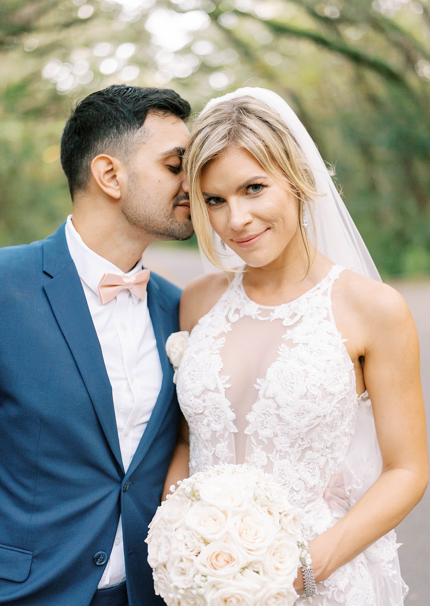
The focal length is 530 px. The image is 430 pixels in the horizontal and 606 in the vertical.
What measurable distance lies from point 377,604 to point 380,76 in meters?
11.1

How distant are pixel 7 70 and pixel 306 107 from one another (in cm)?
643

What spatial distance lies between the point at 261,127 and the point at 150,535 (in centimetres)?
164

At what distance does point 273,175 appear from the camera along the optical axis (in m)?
2.25

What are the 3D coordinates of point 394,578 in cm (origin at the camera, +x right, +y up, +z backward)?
(76, -117, -227)

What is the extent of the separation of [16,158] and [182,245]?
14264 millimetres

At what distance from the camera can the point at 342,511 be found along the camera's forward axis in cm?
224

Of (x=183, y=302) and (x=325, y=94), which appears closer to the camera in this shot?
(x=183, y=302)

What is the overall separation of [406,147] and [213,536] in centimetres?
1298

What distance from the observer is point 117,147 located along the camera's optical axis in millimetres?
2629

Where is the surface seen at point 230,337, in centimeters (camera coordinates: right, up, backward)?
(7, -15, -241)

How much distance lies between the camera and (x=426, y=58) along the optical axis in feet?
32.2

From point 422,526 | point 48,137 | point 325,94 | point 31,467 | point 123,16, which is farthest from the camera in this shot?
point 325,94

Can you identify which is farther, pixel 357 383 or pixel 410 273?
pixel 410 273

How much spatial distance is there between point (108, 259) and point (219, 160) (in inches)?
29.0

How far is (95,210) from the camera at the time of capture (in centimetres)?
260

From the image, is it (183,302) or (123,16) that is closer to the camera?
(183,302)

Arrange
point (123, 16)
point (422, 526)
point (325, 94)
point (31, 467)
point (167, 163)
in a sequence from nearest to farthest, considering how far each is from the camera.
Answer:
point (31, 467)
point (167, 163)
point (422, 526)
point (123, 16)
point (325, 94)

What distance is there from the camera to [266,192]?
226 cm

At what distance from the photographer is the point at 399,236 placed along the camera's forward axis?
13781mm

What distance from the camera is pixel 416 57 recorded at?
10164 mm

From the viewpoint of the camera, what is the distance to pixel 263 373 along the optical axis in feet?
7.29

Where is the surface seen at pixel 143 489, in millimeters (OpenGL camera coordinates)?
(-306, -797, -2277)
